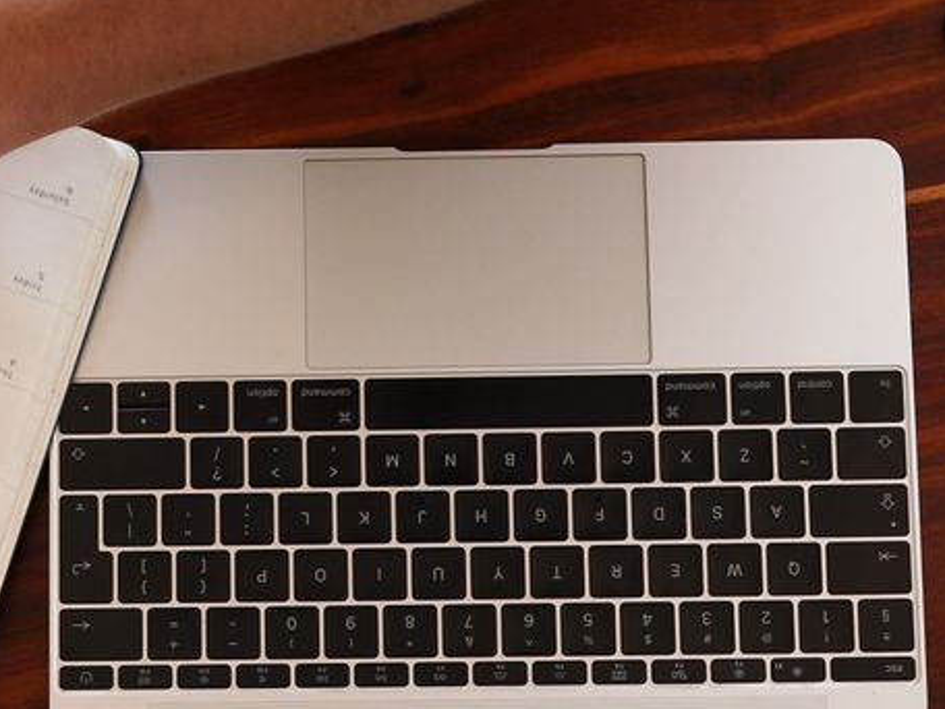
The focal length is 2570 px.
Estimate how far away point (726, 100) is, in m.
0.867
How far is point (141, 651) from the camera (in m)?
0.838
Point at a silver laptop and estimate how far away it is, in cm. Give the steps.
Pixel: (492, 450)
Edges: (56, 486), (908, 417)
Size in the image = √((908 − 56)² + (486 − 417)²) = 855 px
Actual size ≈ 28.1 cm
Distance = focal length × actual size / size in the image = 2570 × 28.1 / 855 = 84.5 cm
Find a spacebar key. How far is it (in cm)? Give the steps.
Pixel: (506, 403)
Edges: (365, 405), (649, 399)
Size in the image = √((649 − 365)² + (405 − 399)²) = 284 px
Actual size ≈ 9.4 cm
Distance = focal length × actual size / size in the image = 2570 × 9.4 / 284 = 85.1 cm
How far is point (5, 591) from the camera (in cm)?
84.6
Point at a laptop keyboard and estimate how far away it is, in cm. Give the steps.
Pixel: (485, 531)
Edges: (63, 537), (908, 525)
Size in the image = √((908 − 63)² + (537 − 525)²) = 845 px
Actual size ≈ 27.6 cm
Distance = focal length × actual size / size in the image = 2570 × 27.6 / 845 = 83.9 cm
